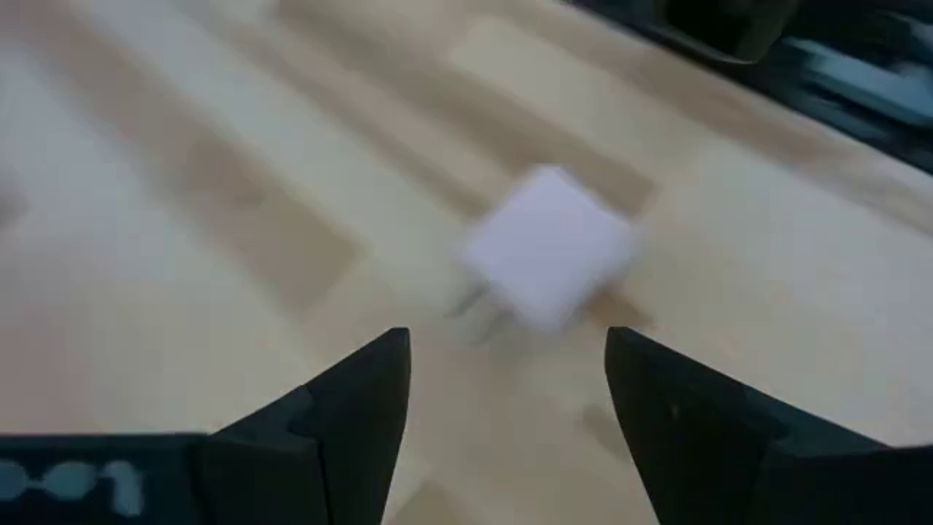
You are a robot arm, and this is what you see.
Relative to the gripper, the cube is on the right.
